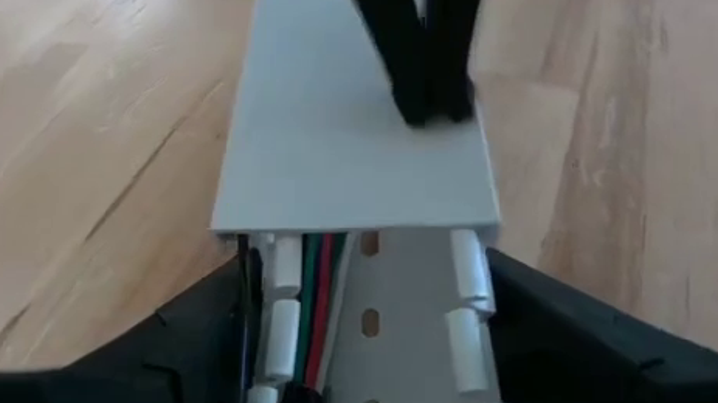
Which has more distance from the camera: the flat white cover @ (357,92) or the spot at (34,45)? the spot at (34,45)
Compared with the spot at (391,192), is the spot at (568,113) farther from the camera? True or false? true
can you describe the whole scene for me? a white or light grey channel lies on a light wooden surface, with a flat cover over its far part and green, red and white wires visible in the open part. black gripper parts come in from both lower sides, and another dark two-pronged object touches or hovers over the cover near the top.
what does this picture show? a pale slotted channel with some coloured wires inside and a flat cover over part of it, sitting on a wooden surface.
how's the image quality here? a bit soft and blurry
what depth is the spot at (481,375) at 8.1 centimeters
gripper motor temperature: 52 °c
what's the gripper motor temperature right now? the gripper motor is at 52 °c.
